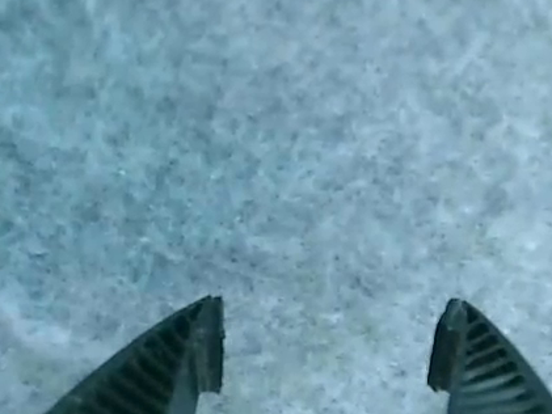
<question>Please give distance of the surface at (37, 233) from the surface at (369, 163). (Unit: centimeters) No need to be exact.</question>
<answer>approx. 7cm</answer>
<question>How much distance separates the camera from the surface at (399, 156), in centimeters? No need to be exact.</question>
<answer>approx. 13cm</answer>
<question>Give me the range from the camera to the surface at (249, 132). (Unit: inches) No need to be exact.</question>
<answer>approx. 5in</answer>
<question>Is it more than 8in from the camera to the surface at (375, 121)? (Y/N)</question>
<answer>N</answer>
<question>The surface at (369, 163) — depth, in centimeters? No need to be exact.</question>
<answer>approx. 13cm</answer>
